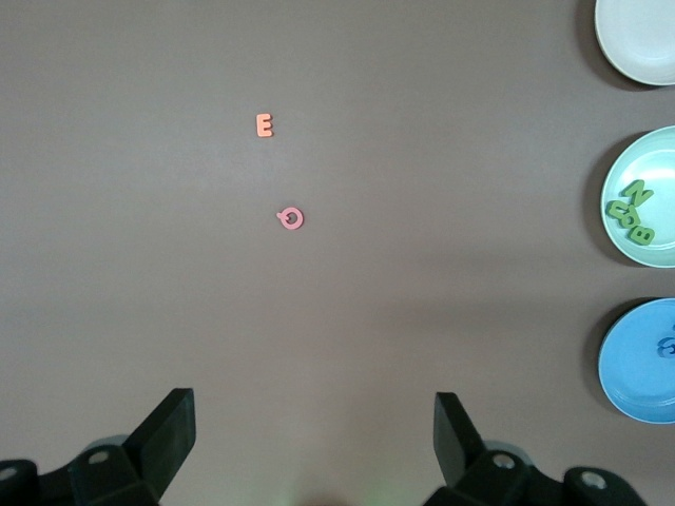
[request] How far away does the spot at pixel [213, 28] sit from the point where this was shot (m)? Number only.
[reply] 0.579
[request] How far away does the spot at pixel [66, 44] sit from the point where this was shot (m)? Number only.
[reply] 0.589
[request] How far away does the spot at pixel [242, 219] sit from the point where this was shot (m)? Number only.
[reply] 0.619
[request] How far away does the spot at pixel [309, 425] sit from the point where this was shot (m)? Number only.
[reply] 0.667
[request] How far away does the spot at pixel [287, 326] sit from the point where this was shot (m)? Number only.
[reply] 0.643
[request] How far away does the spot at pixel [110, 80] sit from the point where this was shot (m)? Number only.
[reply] 0.595
